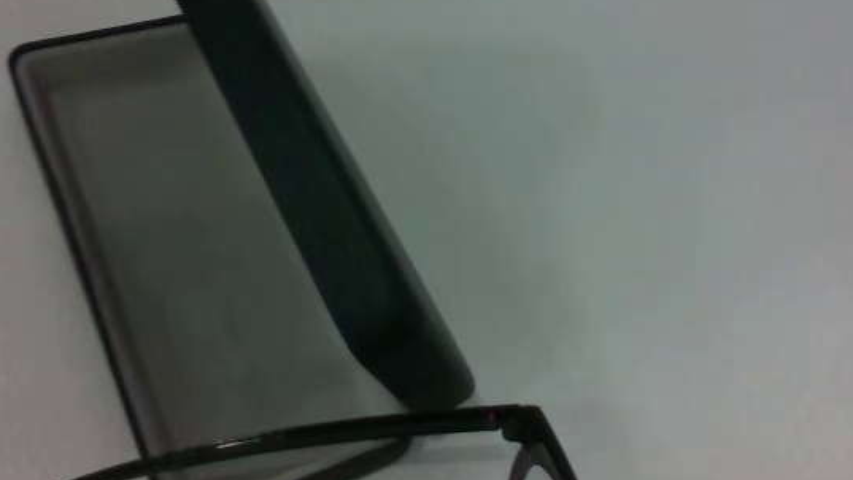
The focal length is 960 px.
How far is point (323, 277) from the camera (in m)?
0.189
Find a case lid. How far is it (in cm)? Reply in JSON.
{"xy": [380, 307], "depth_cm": 18.5}
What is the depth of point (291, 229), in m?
0.194
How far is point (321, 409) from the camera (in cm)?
25.2
